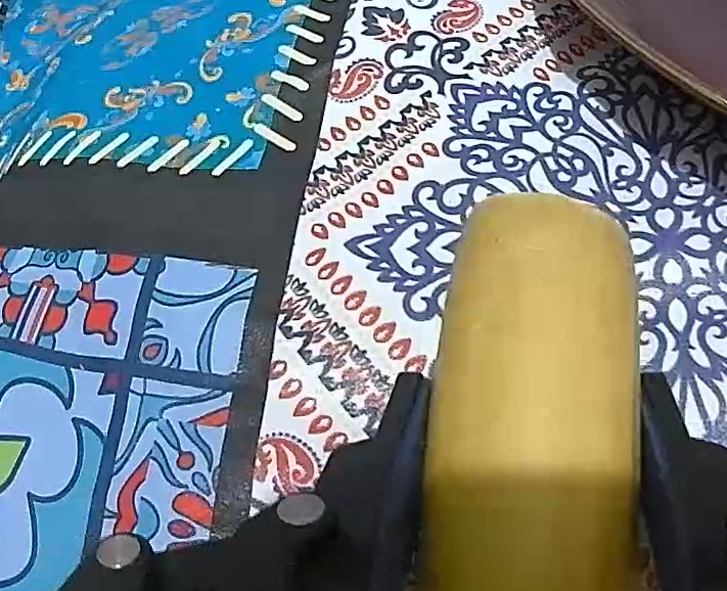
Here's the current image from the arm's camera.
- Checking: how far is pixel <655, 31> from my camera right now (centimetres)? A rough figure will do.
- About 16 centimetres
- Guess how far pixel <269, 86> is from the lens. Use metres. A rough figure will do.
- About 0.18 metres
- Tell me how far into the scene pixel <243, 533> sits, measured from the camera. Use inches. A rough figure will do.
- About 3 inches
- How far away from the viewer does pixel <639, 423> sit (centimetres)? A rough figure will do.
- About 10 centimetres
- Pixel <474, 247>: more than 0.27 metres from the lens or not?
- No
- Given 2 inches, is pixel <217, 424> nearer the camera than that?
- No
